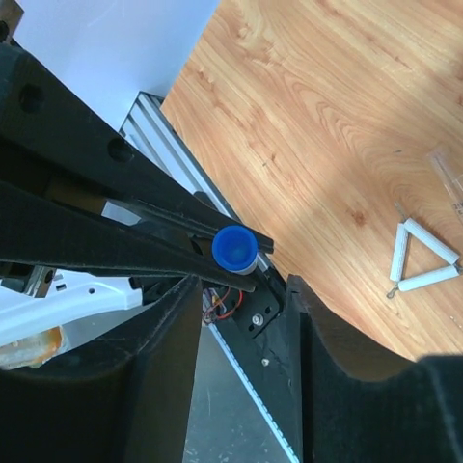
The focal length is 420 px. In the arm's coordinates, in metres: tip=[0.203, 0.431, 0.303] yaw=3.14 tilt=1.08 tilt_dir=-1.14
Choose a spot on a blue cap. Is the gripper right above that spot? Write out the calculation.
Blue cap: at (234, 241)
Going straight down, the gripper lands at: (447, 266)
Error right in the picture ~ 0.019 m (measured parallel to the ground, though from here the point appears left of the landing spot)
Error up in the picture ~ 0.014 m
Picture right, in the arm's axes = (cos(yaw), sin(yaw)) = (cos(3.14), sin(3.14)) = (-1.000, 0.002)
Picture up, in the arm's axes = (-sin(yaw), cos(yaw)) = (-0.002, -1.000)
Move = error right * picture right + error up * picture up = 0.019 * (-1.000, 0.002) + 0.014 * (-0.002, -1.000) = (-0.019, -0.014) m
New position = tip + move = (0.203, 0.431) + (-0.019, -0.014) = (0.184, 0.417) m
Length of the move = sqrt((-0.019)**2 + (-0.014)**2) = 0.024 m
Lined up (within 0.02 m)? 0.024 >= 0.02, so no
